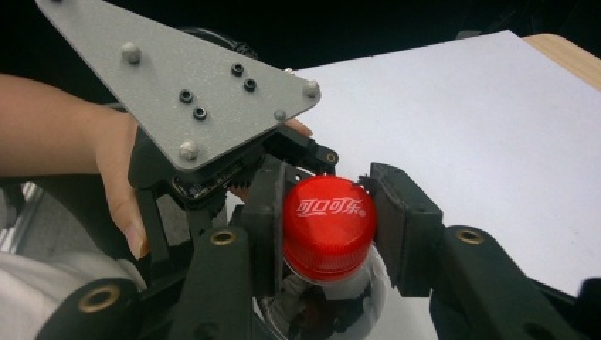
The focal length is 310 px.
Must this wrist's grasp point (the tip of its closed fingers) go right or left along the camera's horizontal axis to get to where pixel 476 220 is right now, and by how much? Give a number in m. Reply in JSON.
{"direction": "right", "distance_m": 0.162}

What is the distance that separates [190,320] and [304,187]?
64 millimetres

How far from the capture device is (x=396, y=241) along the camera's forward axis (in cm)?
8.1

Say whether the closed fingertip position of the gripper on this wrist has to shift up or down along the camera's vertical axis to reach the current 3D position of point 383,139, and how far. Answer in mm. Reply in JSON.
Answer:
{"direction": "up", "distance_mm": 43}

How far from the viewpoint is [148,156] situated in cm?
16.3

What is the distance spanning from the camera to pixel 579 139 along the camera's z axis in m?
0.351

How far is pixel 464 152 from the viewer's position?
1.157 ft

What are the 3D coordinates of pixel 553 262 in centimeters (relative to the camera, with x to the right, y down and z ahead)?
(21.9, 8.1, 26.4)

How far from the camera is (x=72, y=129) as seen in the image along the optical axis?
0.861ft

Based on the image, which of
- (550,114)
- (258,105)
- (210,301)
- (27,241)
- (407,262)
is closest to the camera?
(210,301)

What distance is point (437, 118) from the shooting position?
391 millimetres

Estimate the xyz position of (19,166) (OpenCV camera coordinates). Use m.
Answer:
(-0.260, -0.003, 0.283)

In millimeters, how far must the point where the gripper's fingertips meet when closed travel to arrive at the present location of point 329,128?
291

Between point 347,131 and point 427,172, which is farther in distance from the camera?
point 347,131

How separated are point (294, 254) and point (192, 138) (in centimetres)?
6.2

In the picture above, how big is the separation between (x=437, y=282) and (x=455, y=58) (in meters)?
0.492

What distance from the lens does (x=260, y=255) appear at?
0.076 metres

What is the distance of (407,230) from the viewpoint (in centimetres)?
7.6

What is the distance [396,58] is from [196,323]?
1.676 feet

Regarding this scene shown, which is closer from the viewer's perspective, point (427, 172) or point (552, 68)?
point (427, 172)

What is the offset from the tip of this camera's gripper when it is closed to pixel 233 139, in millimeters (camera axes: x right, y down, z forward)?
(-36, -19, 11)

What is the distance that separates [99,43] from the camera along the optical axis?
0.114 meters

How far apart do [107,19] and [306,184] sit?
0.098m

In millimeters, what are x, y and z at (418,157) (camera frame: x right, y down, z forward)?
(136, -13, 352)

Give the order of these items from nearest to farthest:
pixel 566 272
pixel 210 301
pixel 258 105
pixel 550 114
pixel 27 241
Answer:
pixel 210 301, pixel 258 105, pixel 566 272, pixel 550 114, pixel 27 241

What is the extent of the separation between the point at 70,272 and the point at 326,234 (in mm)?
313

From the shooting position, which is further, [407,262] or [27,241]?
[27,241]
